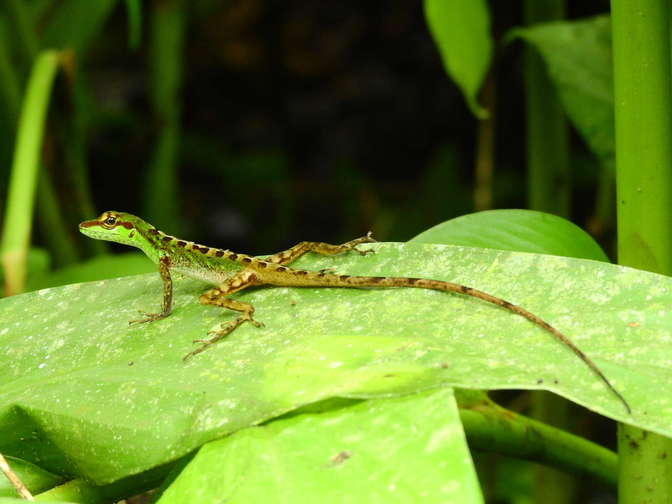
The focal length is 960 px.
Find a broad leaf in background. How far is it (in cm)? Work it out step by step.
Location: (516, 234)
Edge pixels: (410, 239), (597, 243)
Span in the image = √((597 - 410)² + (243 - 239)²) = 187 px
True span ≈ 4.6 cm
Depth = focal length · true span / span in the image = 960 · 4.6 / 187 = 23.6 cm
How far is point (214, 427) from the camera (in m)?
0.189
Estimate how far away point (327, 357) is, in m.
0.201
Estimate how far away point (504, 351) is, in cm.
19.4
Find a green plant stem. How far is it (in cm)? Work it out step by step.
Location: (536, 442)
Edge pixels: (459, 415), (615, 470)
Span in the image = √((615 - 459)² + (470 - 415)²) = 165 px
True span ≈ 3.9 cm
Depth = focal length · true span / span in the image = 960 · 3.9 / 165 = 22.7 cm
